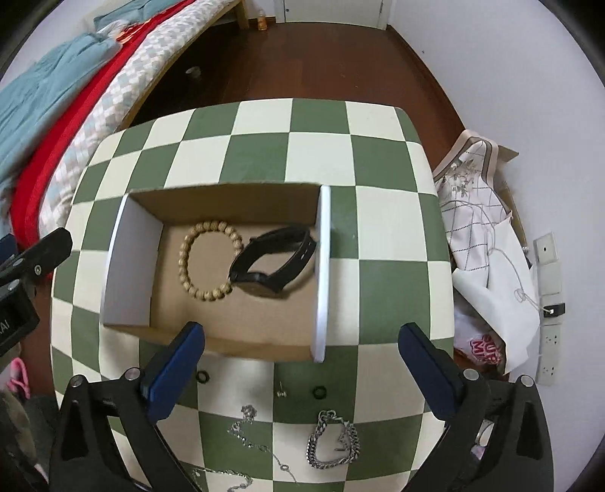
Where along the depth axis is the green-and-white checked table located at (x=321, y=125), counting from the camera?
26.6 cm
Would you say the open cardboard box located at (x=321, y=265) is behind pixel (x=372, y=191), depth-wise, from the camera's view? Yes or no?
no
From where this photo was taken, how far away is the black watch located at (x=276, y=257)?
21.9 cm
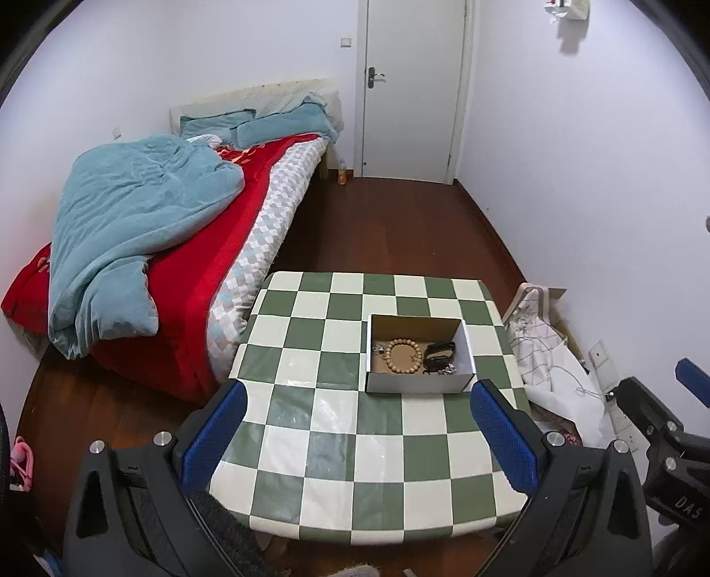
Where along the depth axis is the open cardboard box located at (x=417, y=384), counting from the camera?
43.5 cm
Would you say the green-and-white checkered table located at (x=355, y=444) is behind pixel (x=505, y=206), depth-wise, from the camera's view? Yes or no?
no
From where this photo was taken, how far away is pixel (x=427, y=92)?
171.1 cm
